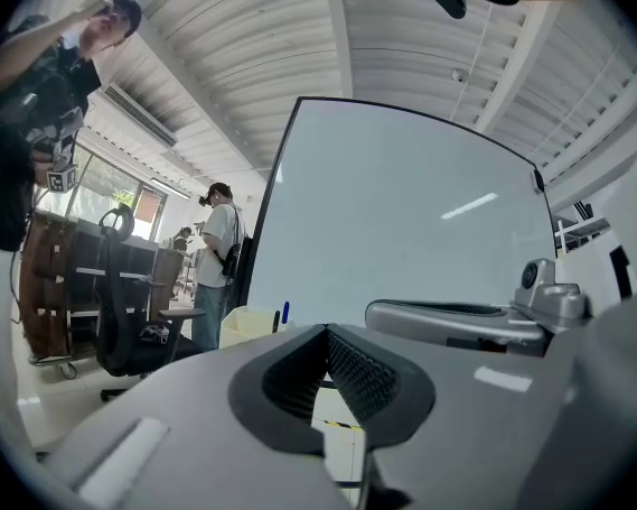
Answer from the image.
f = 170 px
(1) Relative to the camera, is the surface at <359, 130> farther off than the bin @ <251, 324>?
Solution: yes
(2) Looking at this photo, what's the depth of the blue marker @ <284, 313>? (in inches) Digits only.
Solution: 12.8
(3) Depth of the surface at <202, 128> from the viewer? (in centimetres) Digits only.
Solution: 190.8
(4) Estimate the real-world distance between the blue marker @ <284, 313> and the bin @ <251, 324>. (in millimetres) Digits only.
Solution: 82
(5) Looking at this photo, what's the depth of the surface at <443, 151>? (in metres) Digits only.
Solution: 0.418
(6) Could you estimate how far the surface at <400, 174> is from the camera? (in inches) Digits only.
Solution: 16.3
